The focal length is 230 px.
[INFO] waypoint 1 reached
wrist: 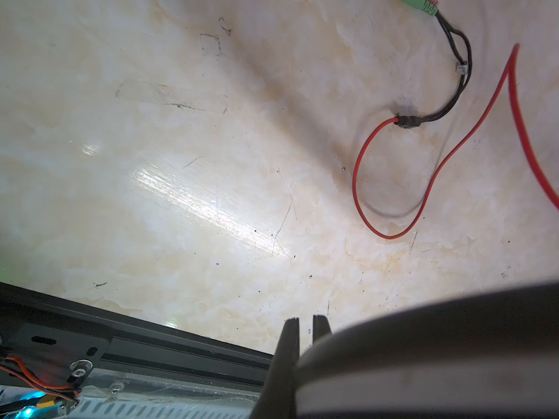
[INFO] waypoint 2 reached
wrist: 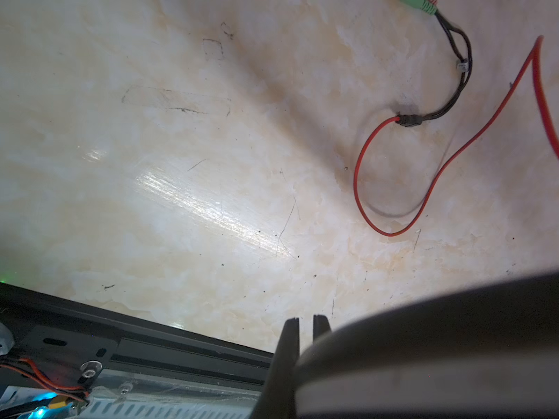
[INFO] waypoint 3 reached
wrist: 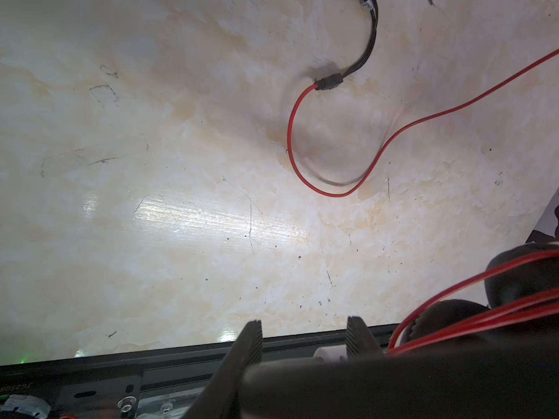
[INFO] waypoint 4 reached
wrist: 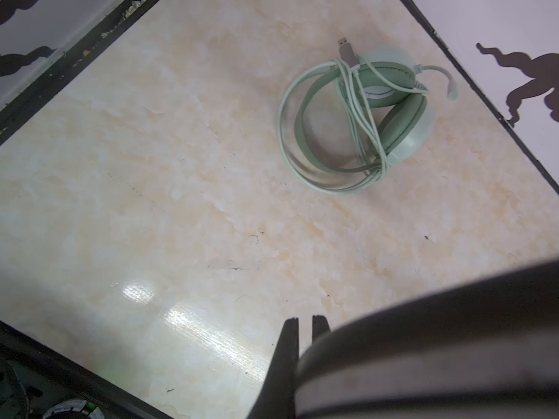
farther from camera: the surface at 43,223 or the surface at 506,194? the surface at 506,194
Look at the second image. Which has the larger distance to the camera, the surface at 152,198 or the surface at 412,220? the surface at 412,220
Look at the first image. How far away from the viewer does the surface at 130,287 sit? about 0.229 m
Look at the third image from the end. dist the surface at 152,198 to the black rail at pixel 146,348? about 0.159 m
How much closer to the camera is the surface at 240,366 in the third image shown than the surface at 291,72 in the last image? 0.280 m
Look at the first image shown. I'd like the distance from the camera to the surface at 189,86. about 0.169 m
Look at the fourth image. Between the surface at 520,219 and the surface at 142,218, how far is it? about 0.690 m
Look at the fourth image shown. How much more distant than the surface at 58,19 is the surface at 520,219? about 0.124 m
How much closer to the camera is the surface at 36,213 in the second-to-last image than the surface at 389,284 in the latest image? 0.195 m
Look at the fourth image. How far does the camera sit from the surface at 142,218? about 0.320 m
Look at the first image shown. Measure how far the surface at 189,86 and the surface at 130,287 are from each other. about 0.173 m
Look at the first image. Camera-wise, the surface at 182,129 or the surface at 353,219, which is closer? the surface at 182,129
